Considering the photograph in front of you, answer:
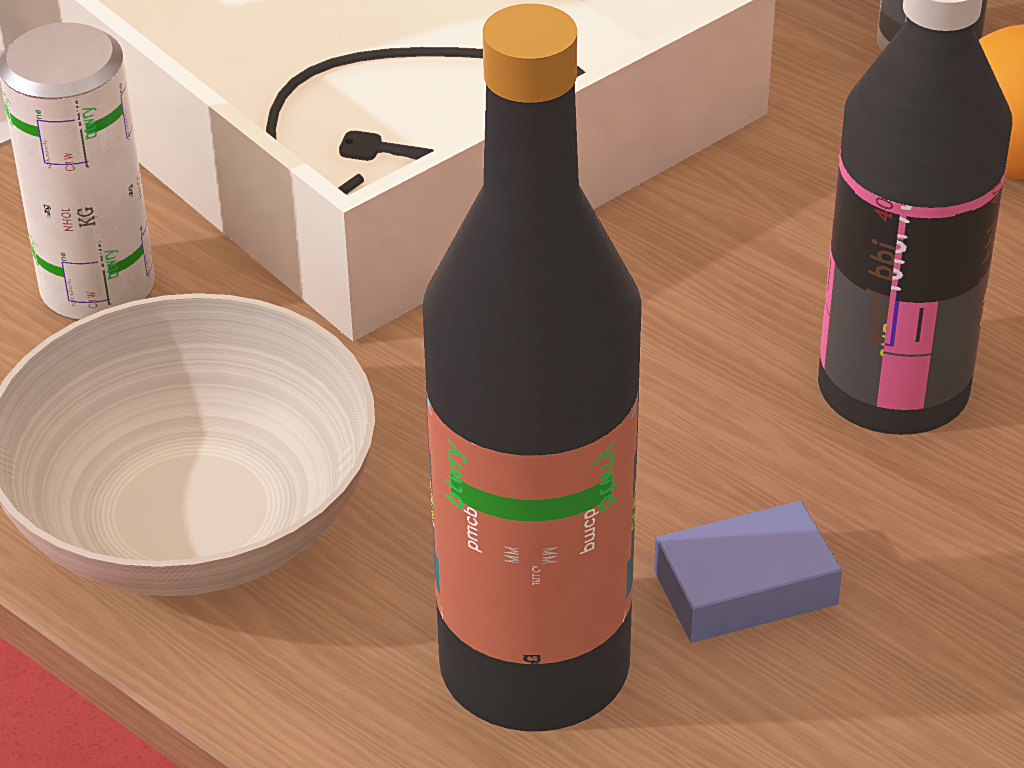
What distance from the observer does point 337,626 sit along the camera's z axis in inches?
39.70

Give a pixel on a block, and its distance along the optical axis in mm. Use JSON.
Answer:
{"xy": [747, 571], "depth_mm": 999}

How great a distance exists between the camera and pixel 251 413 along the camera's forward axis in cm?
108.1

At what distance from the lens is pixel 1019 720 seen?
969 mm

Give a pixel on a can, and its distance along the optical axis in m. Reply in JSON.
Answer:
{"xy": [78, 167], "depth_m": 1.079}

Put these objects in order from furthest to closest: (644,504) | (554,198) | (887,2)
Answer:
(887,2) > (644,504) > (554,198)

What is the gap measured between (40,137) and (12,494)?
159 mm

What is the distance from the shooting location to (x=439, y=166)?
1105 millimetres

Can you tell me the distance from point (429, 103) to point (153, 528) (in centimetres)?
31.1

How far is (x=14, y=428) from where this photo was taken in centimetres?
103.9

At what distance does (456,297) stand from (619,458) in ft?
0.297

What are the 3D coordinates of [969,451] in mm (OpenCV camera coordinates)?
(197, 29, 1077)

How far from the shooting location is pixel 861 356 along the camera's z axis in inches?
41.86

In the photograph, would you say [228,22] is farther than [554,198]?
Yes

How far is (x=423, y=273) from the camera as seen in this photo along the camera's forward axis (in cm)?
113.8

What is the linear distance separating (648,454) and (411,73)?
293 millimetres

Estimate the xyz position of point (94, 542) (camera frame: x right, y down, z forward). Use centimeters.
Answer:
(-17.3, 6.6, 103.6)

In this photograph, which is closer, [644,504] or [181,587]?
[181,587]

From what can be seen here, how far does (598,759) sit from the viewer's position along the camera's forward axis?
0.958 metres
